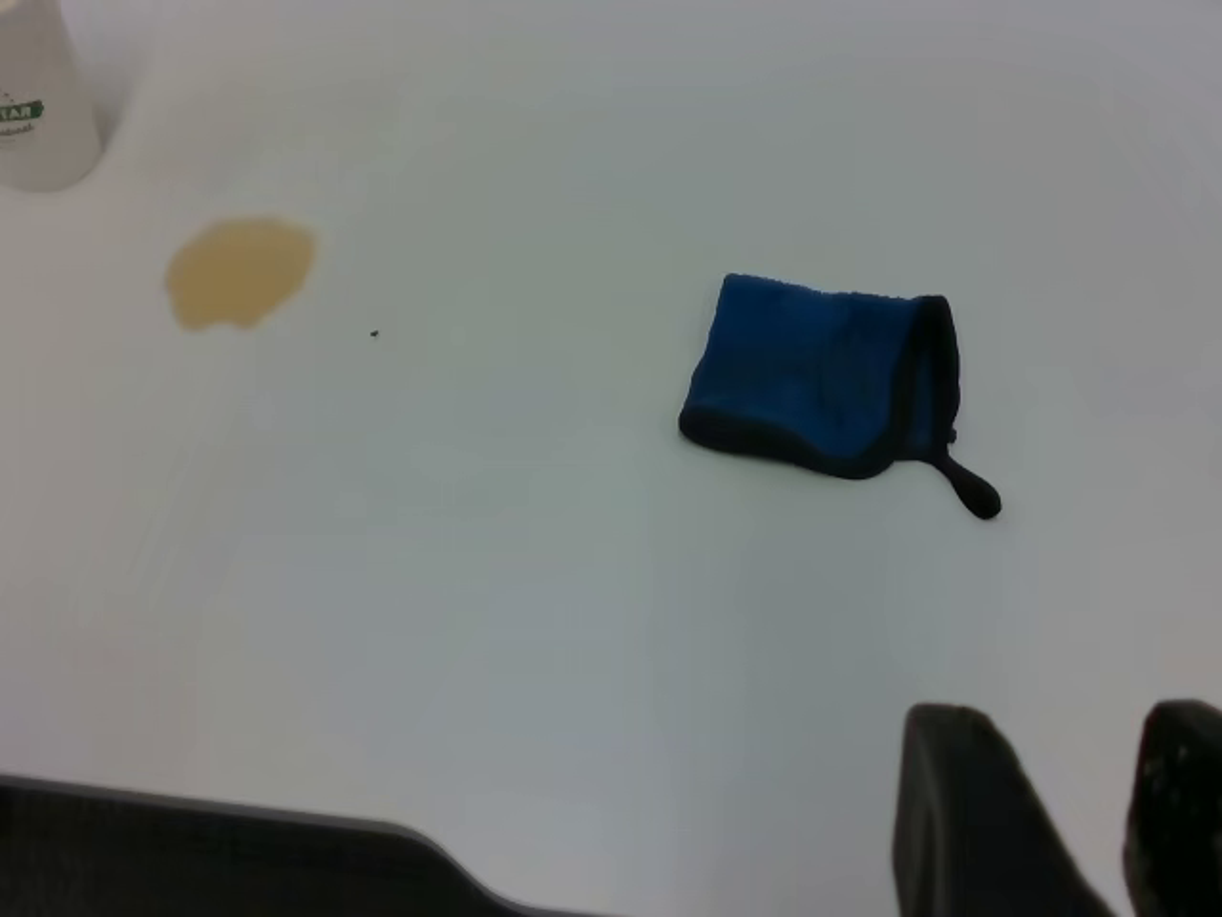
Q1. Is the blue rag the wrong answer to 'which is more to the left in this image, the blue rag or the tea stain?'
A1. yes

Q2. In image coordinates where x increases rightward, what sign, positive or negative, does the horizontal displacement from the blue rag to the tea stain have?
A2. negative

